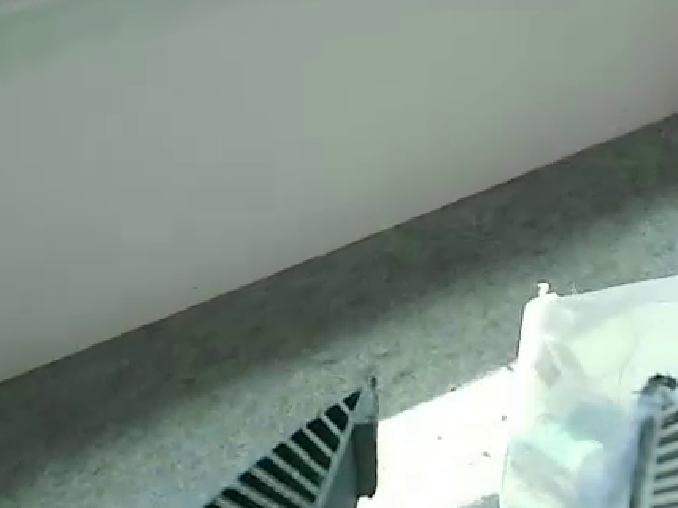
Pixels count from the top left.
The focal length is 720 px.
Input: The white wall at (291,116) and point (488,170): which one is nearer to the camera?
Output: The white wall at (291,116)
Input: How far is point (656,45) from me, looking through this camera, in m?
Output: 0.561 metres
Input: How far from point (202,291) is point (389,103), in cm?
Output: 19.5 centimetres
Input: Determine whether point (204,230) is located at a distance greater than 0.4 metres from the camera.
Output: Yes
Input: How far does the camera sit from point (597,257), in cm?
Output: 48.6 centimetres
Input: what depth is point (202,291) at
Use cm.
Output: 54.5 centimetres
